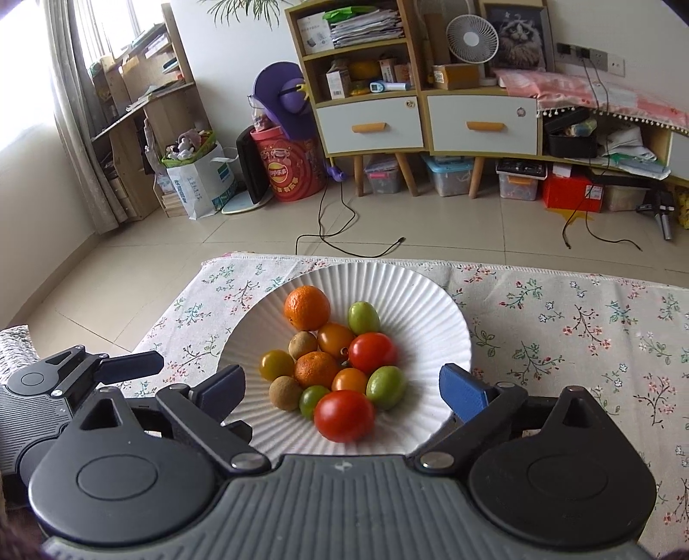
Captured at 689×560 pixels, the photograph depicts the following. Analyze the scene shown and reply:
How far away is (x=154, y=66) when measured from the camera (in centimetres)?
133.6

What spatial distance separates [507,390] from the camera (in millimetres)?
86

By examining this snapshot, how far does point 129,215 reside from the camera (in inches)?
71.74

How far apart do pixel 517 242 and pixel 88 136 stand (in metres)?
2.403

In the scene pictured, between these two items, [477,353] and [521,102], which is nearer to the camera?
[477,353]

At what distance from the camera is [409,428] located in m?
0.194

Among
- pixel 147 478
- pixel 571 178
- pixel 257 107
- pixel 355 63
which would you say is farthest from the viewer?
pixel 257 107

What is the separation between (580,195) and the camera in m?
0.843

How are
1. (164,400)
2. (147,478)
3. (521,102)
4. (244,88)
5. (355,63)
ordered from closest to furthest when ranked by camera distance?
(147,478) → (164,400) → (521,102) → (355,63) → (244,88)

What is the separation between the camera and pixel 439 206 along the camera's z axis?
3.523 feet

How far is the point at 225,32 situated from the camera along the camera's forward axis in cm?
105.1

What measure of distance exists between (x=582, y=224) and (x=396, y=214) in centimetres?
66.6

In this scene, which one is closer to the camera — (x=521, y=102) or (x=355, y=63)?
(x=521, y=102)

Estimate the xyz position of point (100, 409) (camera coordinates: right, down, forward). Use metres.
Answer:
(-0.066, 0.032, 0.065)

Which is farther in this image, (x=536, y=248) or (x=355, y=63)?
(x=355, y=63)

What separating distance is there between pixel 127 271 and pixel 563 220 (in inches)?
73.54

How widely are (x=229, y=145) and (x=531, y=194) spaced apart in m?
1.463

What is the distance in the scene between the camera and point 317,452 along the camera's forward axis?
7.76 inches

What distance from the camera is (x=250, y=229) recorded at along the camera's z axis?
1.270 m

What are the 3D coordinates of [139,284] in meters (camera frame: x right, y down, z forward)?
(-0.879, -0.035, 1.199)

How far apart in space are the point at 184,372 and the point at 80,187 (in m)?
2.247

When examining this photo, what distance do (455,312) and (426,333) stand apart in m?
0.030

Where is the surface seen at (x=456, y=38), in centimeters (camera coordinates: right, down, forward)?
(37.9, -83.8, 75.8)
